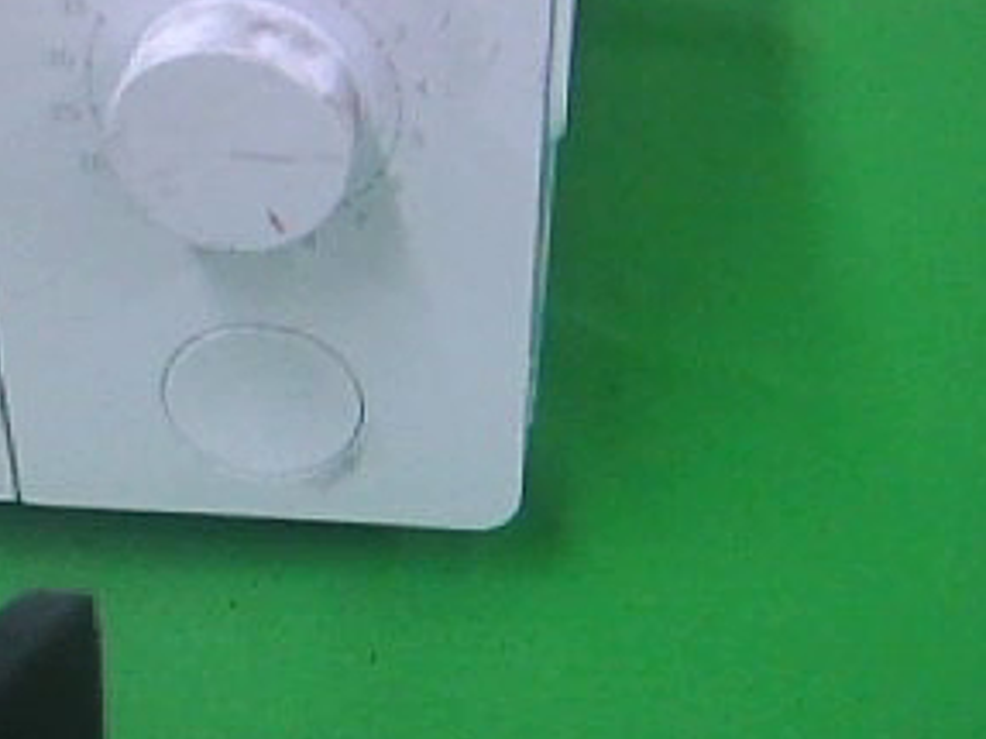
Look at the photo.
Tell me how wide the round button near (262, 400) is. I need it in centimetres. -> 3.5
